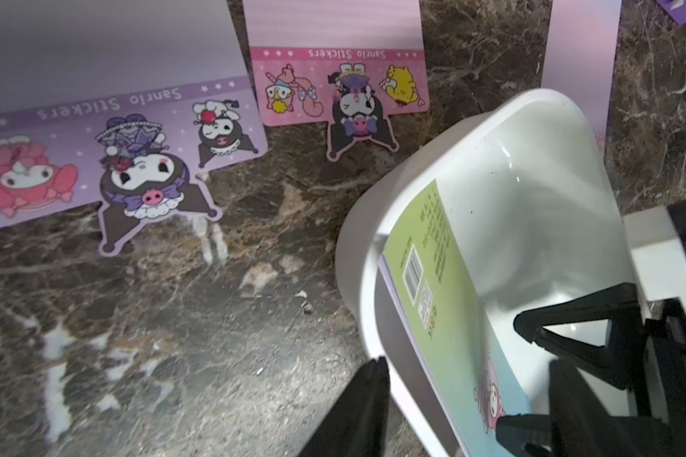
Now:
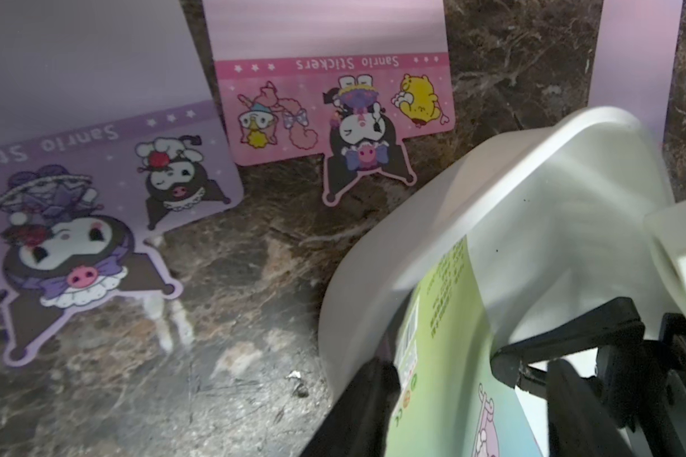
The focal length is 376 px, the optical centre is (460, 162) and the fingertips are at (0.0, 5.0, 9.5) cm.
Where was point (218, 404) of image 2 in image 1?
[243, 310]
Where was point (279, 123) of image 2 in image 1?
[295, 96]
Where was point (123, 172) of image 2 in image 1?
[183, 123]
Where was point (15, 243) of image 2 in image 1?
[109, 168]
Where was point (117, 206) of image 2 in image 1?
[178, 148]
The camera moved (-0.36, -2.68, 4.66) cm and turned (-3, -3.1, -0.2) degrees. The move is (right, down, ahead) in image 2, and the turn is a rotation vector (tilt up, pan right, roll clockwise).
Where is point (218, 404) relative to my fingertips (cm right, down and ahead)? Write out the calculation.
Match in image 1: (243, 310)
Lens distortion: small
Without the rotation = (243, 310) rotated by (3, 3.1, 0.2) degrees = (273, 283)
Parallax in y = 283 − 404 = -121 px
Pixels from centre = 283 − 162 = 121 px
Depth = (focal length × move down − pixels from centre × move ahead) / parallax = (376 × (-2.68) − 121 × 4.66) / (-121) = (-1007.68 − 563.86) / (-121) = -1571.54 / (-121) = 13.0 cm
Right of the camera ≈ -8.4 cm
Down from the camera ≈ 7.9 cm
Offset = (right, down, depth) − fingertips = (-8.4, 7.9, 13.0) − (0.0, 5.0, 9.5) = (-8.4, 2.9, 3.5) cm
Between the fingers? no
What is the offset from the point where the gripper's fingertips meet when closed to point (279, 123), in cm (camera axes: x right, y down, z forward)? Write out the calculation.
Match in image 1: (295, 96)
Lens distortion: small
Without the rotation = (295, 96) rotated by (3, 3.1, 0.2) degrees = (317, 77)
Parallax in y = 77 − 123 = -46 px
Pixels from centre = 77 − 162 = -85 px
Depth = (focal length × move down − pixels from centre × move ahead) / parallax = (376 × (-2.68) − (-85) × 4.66) / (-46) = (-1007.68 − (-396.1)) / (-46) = -611.58 / (-46) = 13.3 cm
Right of the camera = (x − centre x) × depth / focal length = (279 − 460) × 13.3 / 376 = -6.4 cm
Down from the camera = (y − centre y) × depth / focal length = (123 − 162) × 13.3 / 376 = -1.4 cm
Offset = (right, down, depth) − fingertips = (-6.4, -1.4, 13.3) − (0.0, 5.0, 9.5) = (-6.4, -6.4, 3.8) cm
Between the fingers? no
